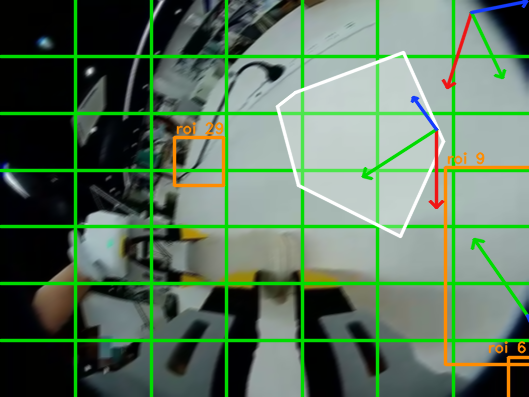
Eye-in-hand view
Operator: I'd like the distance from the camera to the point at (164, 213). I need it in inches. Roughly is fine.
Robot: It's roughly 28 inches from the lens.
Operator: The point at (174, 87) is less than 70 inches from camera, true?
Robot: No.
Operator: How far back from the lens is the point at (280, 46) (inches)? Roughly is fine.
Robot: It's roughly 13 inches from the lens.
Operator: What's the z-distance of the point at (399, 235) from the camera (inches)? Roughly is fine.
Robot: About 4 inches.
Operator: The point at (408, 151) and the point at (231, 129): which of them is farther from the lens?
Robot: Looks like the point at (231, 129).
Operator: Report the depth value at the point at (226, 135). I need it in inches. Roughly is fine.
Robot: Looks like 15 inches.
